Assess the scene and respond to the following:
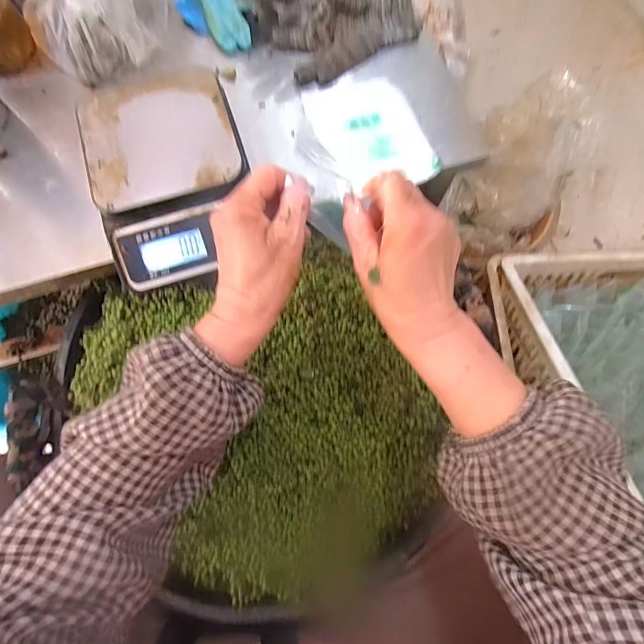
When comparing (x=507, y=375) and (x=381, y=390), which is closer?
(x=507, y=375)

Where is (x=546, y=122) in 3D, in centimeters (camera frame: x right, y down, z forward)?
(41.6, -36.9, 69.3)

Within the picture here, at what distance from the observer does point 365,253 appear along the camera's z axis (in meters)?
0.258

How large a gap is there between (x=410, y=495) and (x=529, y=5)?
1476 mm

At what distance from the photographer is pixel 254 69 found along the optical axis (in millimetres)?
467

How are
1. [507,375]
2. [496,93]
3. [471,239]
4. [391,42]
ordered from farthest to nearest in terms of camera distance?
[496,93], [471,239], [391,42], [507,375]

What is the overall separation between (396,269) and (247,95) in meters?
0.350

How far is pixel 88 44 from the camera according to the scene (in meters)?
0.428

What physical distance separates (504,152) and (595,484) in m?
0.654

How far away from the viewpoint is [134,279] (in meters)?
0.365

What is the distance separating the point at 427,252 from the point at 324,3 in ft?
1.297

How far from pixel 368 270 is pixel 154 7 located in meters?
0.441

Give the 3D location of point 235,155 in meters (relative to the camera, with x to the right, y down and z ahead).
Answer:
(-0.085, -0.164, 0.367)

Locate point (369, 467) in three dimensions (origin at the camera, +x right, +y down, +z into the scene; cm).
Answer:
(4.6, 14.1, 35.9)

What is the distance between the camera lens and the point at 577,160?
0.764m

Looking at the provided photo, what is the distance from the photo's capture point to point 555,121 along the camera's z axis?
2.267 feet

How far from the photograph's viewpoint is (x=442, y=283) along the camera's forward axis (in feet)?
0.827

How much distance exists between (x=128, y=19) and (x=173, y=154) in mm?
202

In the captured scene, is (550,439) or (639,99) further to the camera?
(639,99)

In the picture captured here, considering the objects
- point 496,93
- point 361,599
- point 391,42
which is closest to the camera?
point 361,599

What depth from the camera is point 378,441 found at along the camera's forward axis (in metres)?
0.359

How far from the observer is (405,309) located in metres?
0.248
